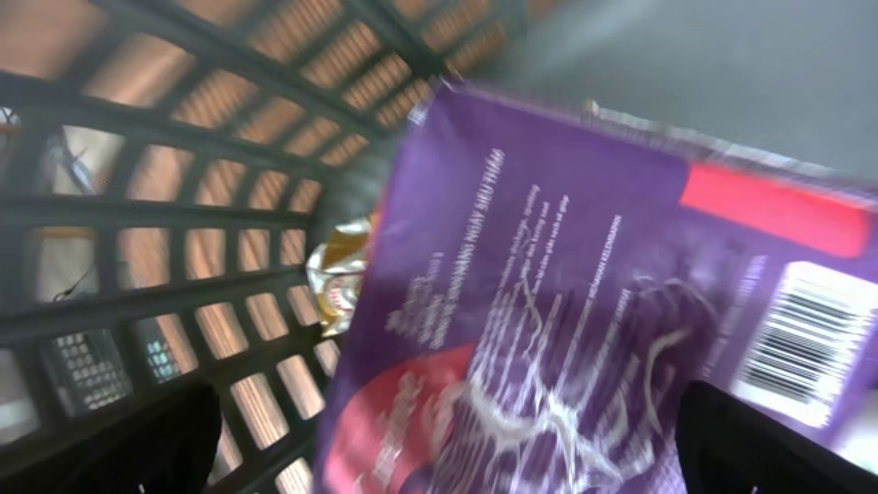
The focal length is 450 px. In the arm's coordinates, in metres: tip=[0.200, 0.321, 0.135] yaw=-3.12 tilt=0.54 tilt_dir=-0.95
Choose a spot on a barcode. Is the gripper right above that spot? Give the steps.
Barcode: at (815, 327)
Spot straight below the gripper: (464, 376)
Error right in the picture ≈ 0.077 m
Error up in the picture ≈ 0.017 m
Picture right, in the arm's axes = (cos(yaw), sin(yaw)) = (cos(-3.12), sin(-3.12)) = (-1.000, -0.022)
Picture up, in the arm's axes = (-sin(yaw), cos(yaw)) = (0.022, -1.000)
Move = error right · picture right + error up · picture up = 0.077 · (-1.000, -0.022) + 0.017 · (0.022, -1.000) = (-0.077, -0.019) m
Target = tip + move = (0.200, 0.321) + (-0.077, -0.019) = (0.123, 0.302) m
Distance to move = √((-0.077)² + (-0.019)²) = 0.079 m
Lined up (within 0.02 m)? 0.079 ≥ 0.02, so no
